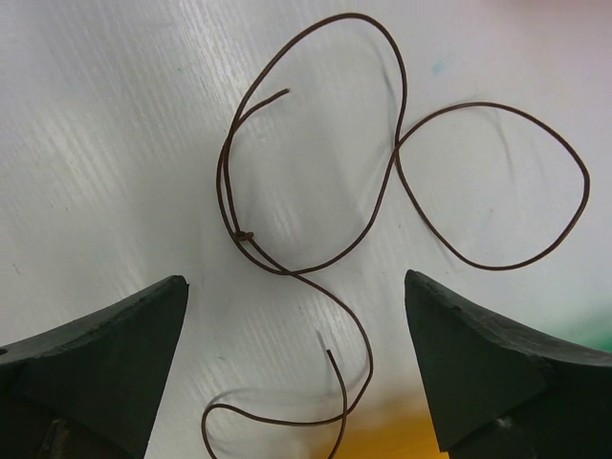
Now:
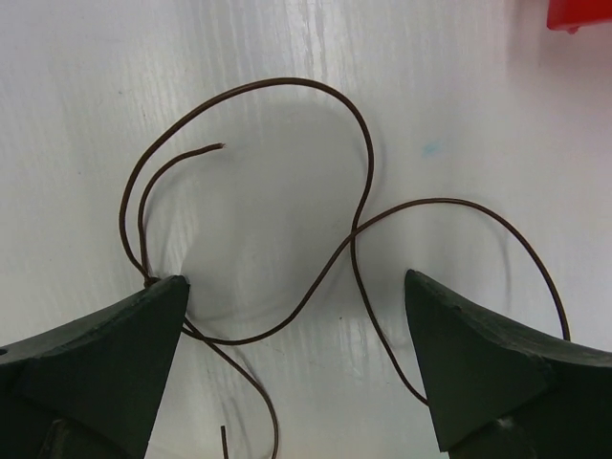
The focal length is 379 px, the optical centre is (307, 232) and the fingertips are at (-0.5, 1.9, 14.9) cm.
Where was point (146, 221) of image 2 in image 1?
[230, 176]
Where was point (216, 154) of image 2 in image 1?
[279, 101]
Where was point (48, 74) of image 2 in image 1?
[109, 66]
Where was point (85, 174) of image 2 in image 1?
[158, 151]
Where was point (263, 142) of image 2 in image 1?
[316, 81]
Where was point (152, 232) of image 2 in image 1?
[234, 187]
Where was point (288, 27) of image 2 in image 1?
out of view
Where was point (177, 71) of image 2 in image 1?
[226, 41]
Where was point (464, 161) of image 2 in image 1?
[465, 70]
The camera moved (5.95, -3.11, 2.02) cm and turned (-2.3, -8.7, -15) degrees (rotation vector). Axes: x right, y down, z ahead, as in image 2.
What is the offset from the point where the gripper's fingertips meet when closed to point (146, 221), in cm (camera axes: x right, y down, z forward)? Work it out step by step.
Same point in image 1: (230, 176)
Lens distortion: small
Without the rotation = (230, 176) rotated by (2.3, 8.7, 15) degrees = (306, 151)
Parallax in x = 306 - 146 = 160 px
Pixels from centre = 306 - 307 = -1 px
Depth = (focal length * move right - pixels from centre * move ahead) / parallax = (379 * 5.95 - (-1) * 2.02) / 160 = (2255.05 - (-2.02)) / 160 = 2257.07 / 160 = 14.1 cm
Right of the camera = (x - centre x) * depth / focal length = (146 - 307) * 14.1 / 379 = -6.0 cm
Down from the camera = (y - centre y) * depth / focal length = (221 - 232) * 14.1 / 379 = -0.4 cm
From the fingertips = (right, down, depth) - fingertips = (-6.0, -0.4, 14.1) - (-0.5, 1.9, 14.9) = (-5.5, -2.3, -0.8) cm
Would closing now pinch that exact spot? no
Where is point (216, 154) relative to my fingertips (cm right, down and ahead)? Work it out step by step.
Same point in image 1: (279, 101)
Lens distortion: small
Without the rotation = (279, 101) rotated by (2.3, 8.7, 15) degrees = (374, 88)
Parallax in x = 374 - 216 = 158 px
Pixels from centre = 374 - 307 = 67 px
Depth = (focal length * move right - pixels from centre * move ahead) / parallax = (379 * 5.95 - 67 * 2.02) / 158 = (2255.05 - 135.34) / 158 = 2119.71 / 158 = 13.4 cm
Right of the camera = (x - centre x) * depth / focal length = (216 - 307) * 13.4 / 379 = -3.2 cm
Down from the camera = (y - centre y) * depth / focal length = (154 - 232) * 13.4 / 379 = -2.8 cm
From the fingertips = (right, down, depth) - fingertips = (-3.2, -2.8, 13.4) - (-0.5, 1.9, 14.9) = (-2.7, -4.7, -1.5) cm
Would closing now pinch that exact spot? no
